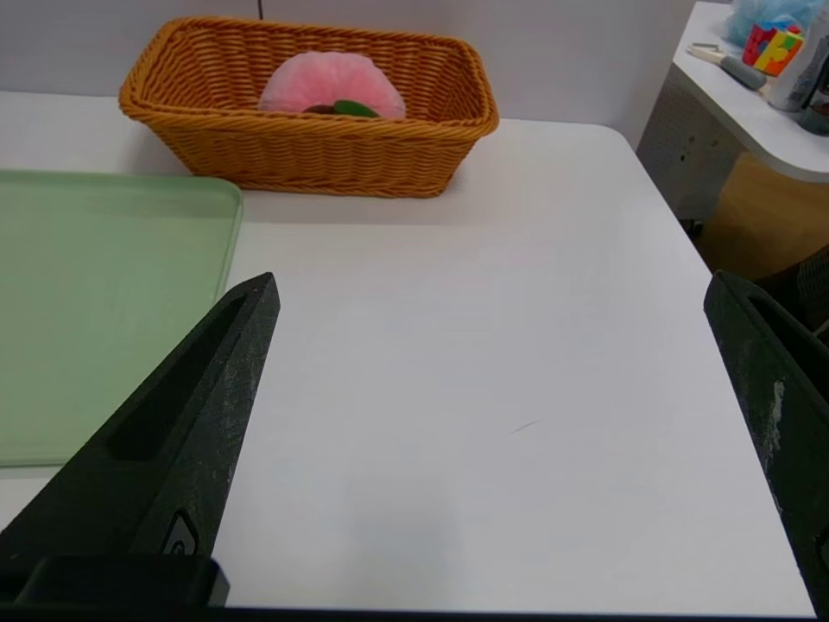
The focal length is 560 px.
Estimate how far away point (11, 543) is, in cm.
6.1
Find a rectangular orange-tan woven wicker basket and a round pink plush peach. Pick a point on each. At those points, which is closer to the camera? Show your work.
Rectangular orange-tan woven wicker basket: at (212, 57), depth ≈ 53.9 cm
Round pink plush peach: at (319, 79), depth ≈ 44.3 cm
Comparison: 44.3 < 53.9
Closer: round pink plush peach
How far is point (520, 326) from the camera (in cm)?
41.5
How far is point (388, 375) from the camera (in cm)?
37.1
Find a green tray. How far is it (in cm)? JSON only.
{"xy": [54, 269], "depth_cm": 39.7}
